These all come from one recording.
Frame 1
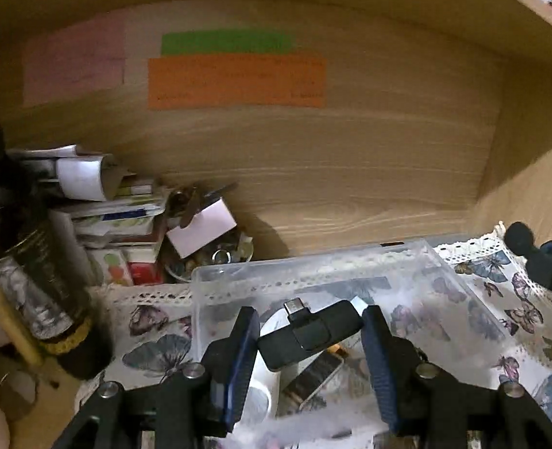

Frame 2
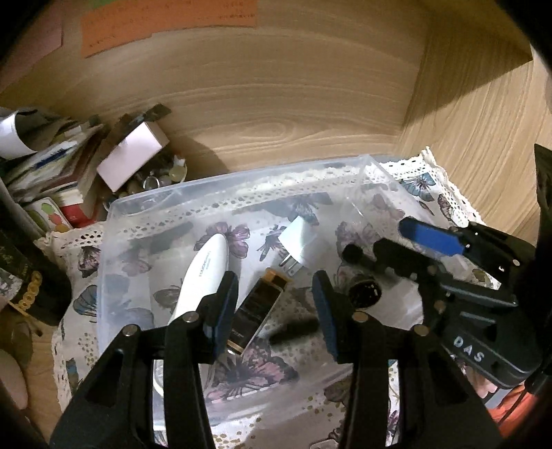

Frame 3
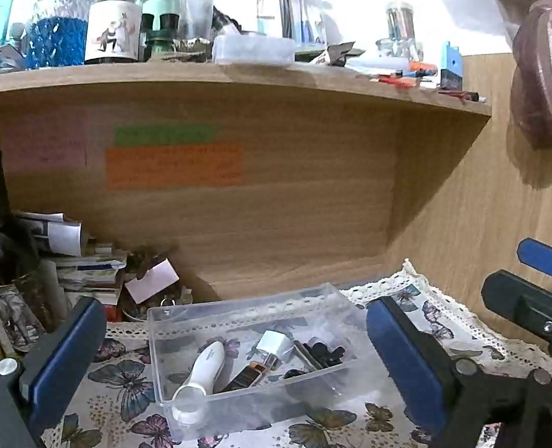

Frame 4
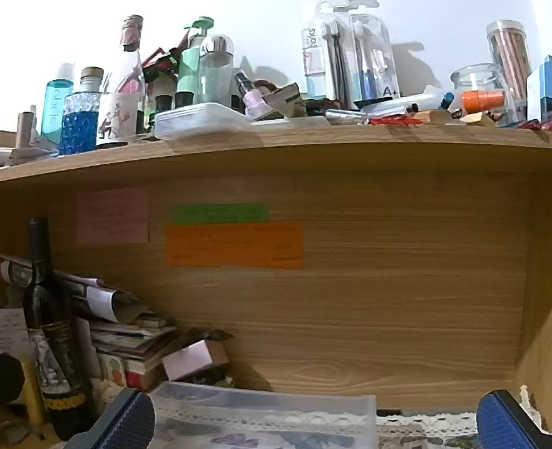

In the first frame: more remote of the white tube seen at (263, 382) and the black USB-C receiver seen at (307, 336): The white tube.
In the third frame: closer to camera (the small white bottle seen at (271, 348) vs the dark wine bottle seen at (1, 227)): The dark wine bottle.
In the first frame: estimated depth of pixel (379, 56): 31.4 centimetres.
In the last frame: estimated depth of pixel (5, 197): 51.6 centimetres.
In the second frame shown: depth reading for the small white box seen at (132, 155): 16.3 centimetres.
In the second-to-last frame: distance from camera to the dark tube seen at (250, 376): 34.9 centimetres.
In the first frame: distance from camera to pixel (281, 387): 23.1 centimetres.
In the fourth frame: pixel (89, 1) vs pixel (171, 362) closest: Pixel (171, 362).
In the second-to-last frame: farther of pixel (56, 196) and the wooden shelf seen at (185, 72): Pixel (56, 196).
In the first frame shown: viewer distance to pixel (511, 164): 36.9 centimetres.
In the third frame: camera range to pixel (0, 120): 31.1 centimetres.
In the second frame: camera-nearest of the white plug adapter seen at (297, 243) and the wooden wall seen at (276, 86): The white plug adapter.
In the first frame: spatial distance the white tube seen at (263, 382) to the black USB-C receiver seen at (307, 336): 12.8 centimetres.
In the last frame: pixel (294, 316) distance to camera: 53.5 centimetres.
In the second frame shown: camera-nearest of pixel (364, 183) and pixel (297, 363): Pixel (297, 363).
